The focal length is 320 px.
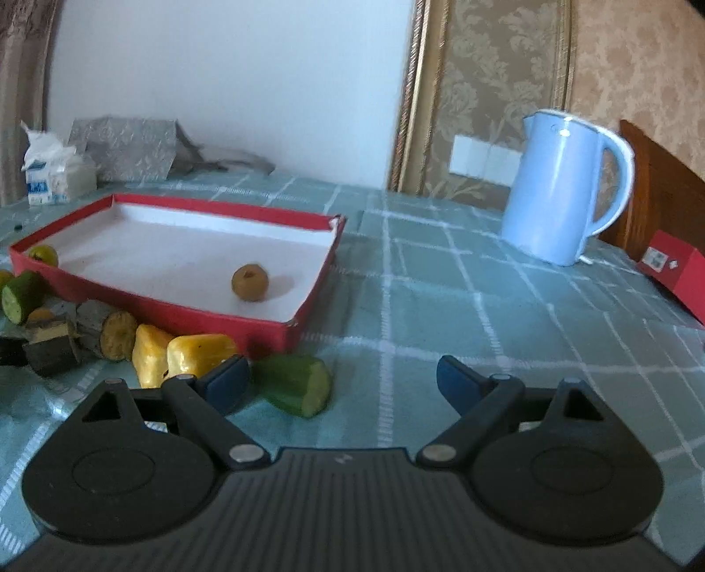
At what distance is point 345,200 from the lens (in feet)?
1.784

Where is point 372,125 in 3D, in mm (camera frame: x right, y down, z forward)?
(75, -379, 747)

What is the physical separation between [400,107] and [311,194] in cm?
29.5

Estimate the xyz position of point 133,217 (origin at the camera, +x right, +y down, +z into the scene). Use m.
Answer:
(-0.274, -0.081, 0.364)

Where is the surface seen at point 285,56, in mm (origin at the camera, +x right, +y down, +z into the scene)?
(-143, -557, 678)

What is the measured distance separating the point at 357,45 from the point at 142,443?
33.78 inches

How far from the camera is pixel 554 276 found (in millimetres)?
388

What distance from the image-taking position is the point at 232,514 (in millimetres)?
39

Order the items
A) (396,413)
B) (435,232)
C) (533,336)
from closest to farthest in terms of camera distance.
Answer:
1. (396,413)
2. (533,336)
3. (435,232)

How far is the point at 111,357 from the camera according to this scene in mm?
161

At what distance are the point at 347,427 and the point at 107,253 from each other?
29.5 cm

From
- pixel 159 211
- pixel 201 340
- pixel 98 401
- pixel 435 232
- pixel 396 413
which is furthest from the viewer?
pixel 435 232

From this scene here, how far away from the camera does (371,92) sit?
2.327 feet

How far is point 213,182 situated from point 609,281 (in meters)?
0.713

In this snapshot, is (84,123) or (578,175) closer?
(578,175)

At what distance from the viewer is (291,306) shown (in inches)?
9.76

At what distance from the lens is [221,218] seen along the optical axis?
14.02 inches

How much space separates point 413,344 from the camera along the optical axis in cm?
23.0

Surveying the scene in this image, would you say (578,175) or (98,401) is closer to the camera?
(98,401)

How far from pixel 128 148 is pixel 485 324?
65.2cm

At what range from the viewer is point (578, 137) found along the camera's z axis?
0.360 meters

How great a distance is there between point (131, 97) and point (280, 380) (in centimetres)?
102.0
